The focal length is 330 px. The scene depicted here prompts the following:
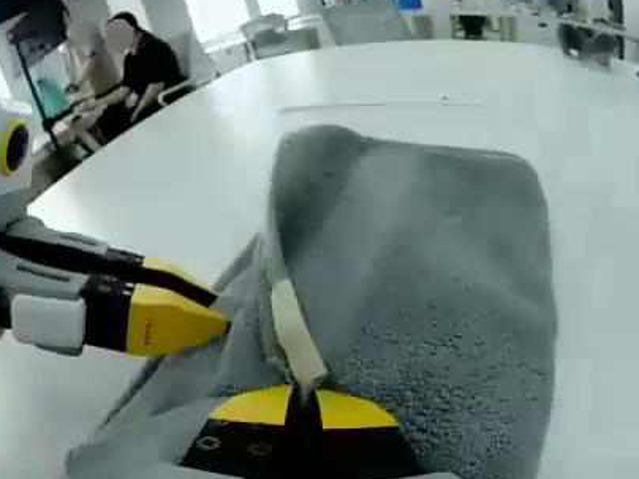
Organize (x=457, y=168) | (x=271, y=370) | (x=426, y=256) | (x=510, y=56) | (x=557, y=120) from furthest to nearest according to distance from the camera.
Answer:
(x=510, y=56) → (x=557, y=120) → (x=457, y=168) → (x=426, y=256) → (x=271, y=370)

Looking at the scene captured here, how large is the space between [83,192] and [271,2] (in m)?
5.765

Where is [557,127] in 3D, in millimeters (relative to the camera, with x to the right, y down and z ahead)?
(262, -119, 283)

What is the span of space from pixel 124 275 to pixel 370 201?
138 mm

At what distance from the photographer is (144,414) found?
12.7cm

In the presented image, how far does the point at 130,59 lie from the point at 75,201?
6.212 ft

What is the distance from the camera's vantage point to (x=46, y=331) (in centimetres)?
9.3

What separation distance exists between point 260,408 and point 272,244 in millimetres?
90

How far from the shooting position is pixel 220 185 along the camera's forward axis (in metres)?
0.313

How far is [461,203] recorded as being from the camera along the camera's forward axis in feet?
0.565

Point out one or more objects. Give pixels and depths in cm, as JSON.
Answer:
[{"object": "grey towel", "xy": [427, 271], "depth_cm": 14.3}, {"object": "pale label strip", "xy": [293, 331], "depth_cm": 13.0}]

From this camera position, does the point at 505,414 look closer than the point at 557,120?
Yes

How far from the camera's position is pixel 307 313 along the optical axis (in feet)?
0.463

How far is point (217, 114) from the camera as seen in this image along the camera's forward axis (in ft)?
1.824

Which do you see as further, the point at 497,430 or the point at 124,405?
the point at 124,405

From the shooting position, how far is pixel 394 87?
0.465 m

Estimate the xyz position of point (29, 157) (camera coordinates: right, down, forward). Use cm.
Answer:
(-14.5, -4.1, 11.7)

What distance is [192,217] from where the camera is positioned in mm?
276
